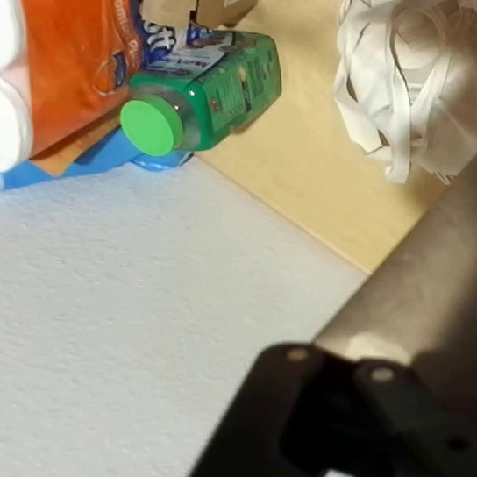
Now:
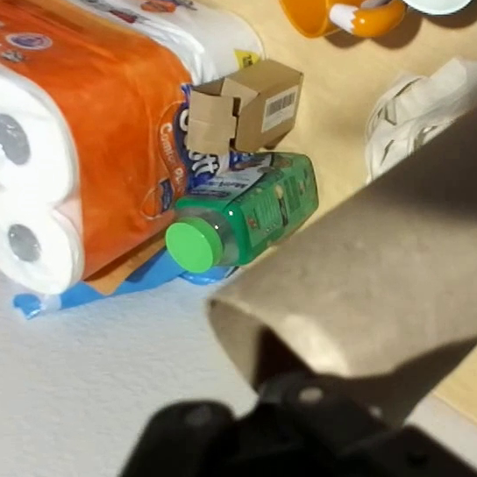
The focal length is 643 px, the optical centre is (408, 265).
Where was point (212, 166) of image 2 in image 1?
[169, 41]
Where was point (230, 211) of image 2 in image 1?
[191, 91]
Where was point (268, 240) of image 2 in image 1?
[231, 126]
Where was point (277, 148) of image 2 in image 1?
[238, 27]
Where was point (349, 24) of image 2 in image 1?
out of view
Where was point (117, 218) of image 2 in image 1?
[67, 91]
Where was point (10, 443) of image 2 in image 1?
out of view
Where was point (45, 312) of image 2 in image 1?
out of view
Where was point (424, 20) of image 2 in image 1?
out of view
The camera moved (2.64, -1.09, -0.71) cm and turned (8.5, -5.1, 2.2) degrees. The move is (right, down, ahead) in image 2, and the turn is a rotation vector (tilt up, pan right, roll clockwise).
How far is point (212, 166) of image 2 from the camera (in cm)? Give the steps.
Match in image 1: (169, 41)
Lens distortion: small
Corrected for the turn = (169, 41) rotated by (-8.5, 5.1, -2.2) degrees = (234, 156)
Disparity in x = 234 - 212 = 22 px
Pixels from centre = 234 - 408 = -174 px
Depth = (focal length · move right - pixels from centre · move ahead) / disparity = (643 · 2.64 - (-174) · (-0.71)) / 22 = (1697.52 - 123.54) / 22 = 1573.98 / 22 = 71.5 cm
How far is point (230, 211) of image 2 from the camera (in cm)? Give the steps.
Match in image 1: (191, 91)
Lens distortion: small
Corrected for the turn = (191, 91) rotated by (-8.5, 5.1, -2.2) degrees = (254, 200)
Disparity in x = 254 - 230 = 24 px
Pixels from centre = 254 - 408 = -154 px
Depth = (focal length · move right - pixels from centre · move ahead) / disparity = (643 · 2.64 - (-154) · (-0.71)) / 24 = (1697.52 - 109.34) / 24 = 1588.18 / 24 = 66.2 cm
